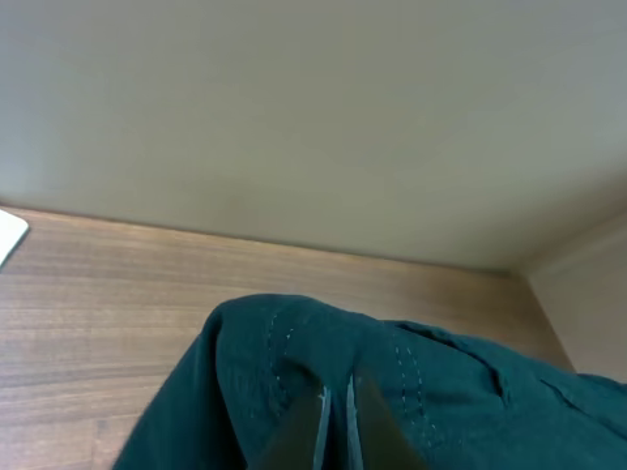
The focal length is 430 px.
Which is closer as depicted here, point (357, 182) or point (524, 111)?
point (524, 111)

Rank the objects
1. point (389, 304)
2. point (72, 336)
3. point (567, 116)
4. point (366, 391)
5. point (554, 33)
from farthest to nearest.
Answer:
1. point (389, 304)
2. point (567, 116)
3. point (72, 336)
4. point (554, 33)
5. point (366, 391)

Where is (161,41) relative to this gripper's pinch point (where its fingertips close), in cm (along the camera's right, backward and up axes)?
(-15.2, -32.3, 22.1)

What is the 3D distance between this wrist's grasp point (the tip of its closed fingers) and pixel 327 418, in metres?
0.025

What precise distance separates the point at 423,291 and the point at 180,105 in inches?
23.09

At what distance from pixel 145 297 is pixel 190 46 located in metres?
0.338

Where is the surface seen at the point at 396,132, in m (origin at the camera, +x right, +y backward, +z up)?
(0.112, -0.562, 0.137)

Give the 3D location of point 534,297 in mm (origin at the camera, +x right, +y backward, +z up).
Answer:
(556, -1023, -156)

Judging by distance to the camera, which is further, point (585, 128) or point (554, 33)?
point (585, 128)

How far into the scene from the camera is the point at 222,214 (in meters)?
0.668

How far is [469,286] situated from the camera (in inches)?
36.61

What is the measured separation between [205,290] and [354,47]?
399mm

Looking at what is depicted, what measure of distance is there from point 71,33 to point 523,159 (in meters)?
0.607

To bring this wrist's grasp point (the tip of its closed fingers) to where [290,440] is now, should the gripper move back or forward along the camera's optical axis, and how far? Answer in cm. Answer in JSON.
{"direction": "back", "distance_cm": 3.2}

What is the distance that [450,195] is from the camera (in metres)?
0.701

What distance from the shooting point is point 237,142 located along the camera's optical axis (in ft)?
1.793

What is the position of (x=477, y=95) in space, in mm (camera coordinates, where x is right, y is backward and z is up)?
(206, -518, 175)

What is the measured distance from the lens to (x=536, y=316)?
976 mm

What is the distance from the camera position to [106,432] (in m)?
0.481

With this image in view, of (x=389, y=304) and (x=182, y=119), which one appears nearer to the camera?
(x=182, y=119)

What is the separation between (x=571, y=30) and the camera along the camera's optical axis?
0.448 m

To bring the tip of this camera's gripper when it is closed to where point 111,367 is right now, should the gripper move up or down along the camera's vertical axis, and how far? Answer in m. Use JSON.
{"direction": "down", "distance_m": 0.126}

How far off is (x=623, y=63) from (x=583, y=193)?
1.026 feet

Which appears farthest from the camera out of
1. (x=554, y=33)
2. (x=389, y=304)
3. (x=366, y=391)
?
(x=389, y=304)

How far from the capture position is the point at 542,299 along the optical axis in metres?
1.010

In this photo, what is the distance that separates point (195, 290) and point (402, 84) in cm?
40.6

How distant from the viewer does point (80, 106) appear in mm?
474
